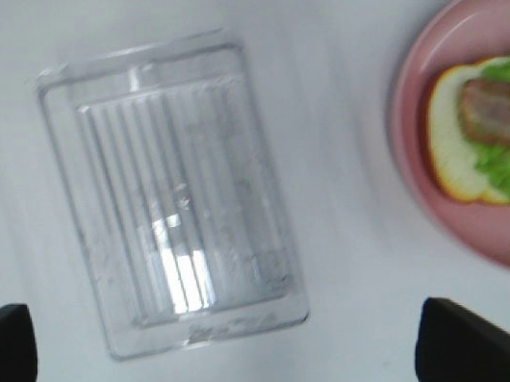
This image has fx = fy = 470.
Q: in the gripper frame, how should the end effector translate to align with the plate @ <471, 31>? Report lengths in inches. Right 6.9 in, up 2.8 in.
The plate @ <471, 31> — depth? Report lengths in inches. 13.3 in.
